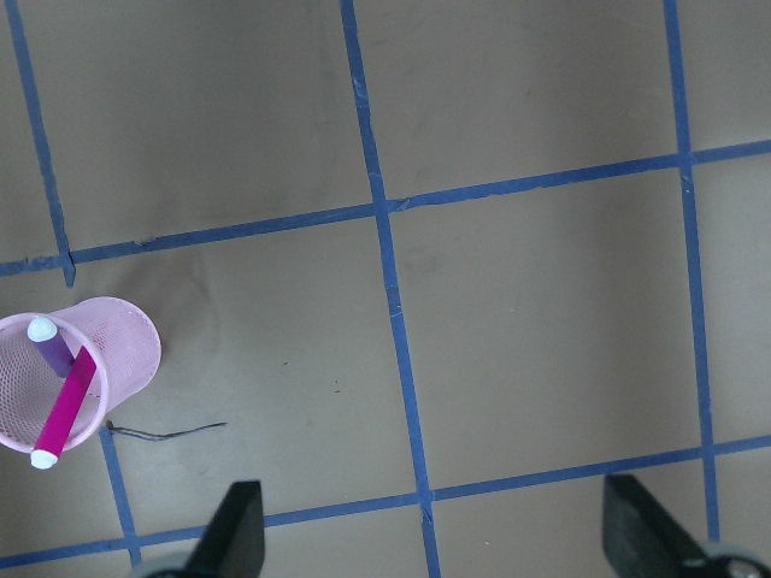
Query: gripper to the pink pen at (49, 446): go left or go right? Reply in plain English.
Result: Aligning the TCP with the pink pen at (49, 446) requires a shift to the left.
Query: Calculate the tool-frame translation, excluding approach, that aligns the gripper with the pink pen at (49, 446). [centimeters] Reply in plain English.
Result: In the gripper frame, pointing the fingers straight at the pink pen at (49, 446) calls for a shift of 21.1 centimeters to the left and 5.3 centimeters down.
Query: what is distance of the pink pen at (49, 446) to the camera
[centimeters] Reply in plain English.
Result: The distance from the camera to the pink pen at (49, 446) is 32.8 centimeters.
